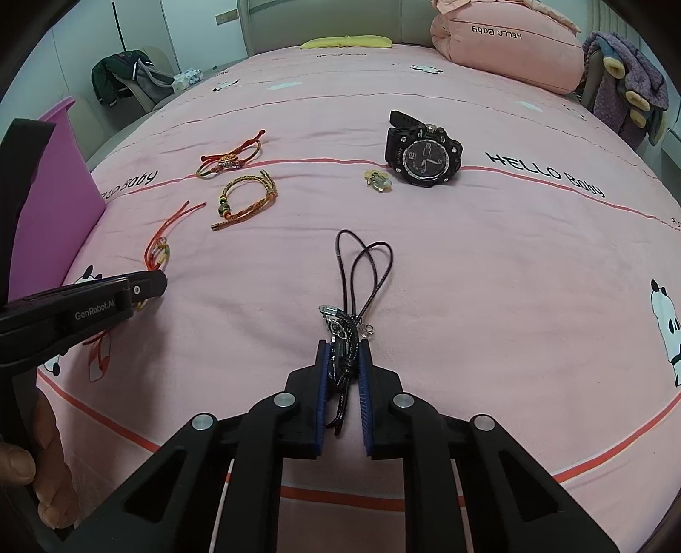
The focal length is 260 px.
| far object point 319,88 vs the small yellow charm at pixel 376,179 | Point 319,88. |
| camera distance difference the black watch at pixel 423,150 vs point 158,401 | 72 mm. |
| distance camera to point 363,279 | 143 mm. |
